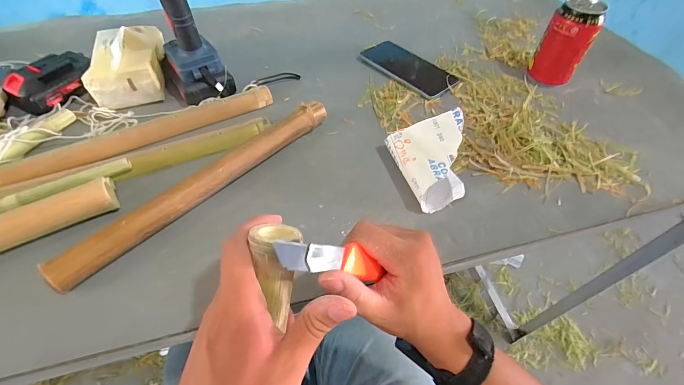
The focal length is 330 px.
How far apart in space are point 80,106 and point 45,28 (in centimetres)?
26.8

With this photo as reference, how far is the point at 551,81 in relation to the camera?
20.48 inches

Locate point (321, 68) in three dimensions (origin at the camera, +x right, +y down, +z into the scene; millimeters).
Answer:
(-33, -206, 555)

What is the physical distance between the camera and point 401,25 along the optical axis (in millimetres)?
644

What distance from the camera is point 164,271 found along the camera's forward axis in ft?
1.082

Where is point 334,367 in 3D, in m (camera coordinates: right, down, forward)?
(-0.013, 0.289, 0.550)

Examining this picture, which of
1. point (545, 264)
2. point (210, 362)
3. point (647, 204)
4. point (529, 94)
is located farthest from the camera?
point (545, 264)

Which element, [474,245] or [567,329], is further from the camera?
[567,329]

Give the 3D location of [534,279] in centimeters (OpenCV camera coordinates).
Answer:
(71.6, 32.5, 123.7)

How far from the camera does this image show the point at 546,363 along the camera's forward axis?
1067 mm

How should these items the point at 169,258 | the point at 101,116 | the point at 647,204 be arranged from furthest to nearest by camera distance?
1. the point at 101,116
2. the point at 647,204
3. the point at 169,258

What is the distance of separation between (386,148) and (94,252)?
1.089 ft

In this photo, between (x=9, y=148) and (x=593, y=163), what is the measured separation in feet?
2.376

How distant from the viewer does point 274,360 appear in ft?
0.658

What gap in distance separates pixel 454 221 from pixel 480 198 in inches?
1.90

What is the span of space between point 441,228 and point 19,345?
40.5cm

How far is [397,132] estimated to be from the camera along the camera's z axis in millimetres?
410

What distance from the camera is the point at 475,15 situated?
2.206 feet

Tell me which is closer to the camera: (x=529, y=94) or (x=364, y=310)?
(x=364, y=310)

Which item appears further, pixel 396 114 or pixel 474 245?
pixel 396 114

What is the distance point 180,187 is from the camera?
0.355m

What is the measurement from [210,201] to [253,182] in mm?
53

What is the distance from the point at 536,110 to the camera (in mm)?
489
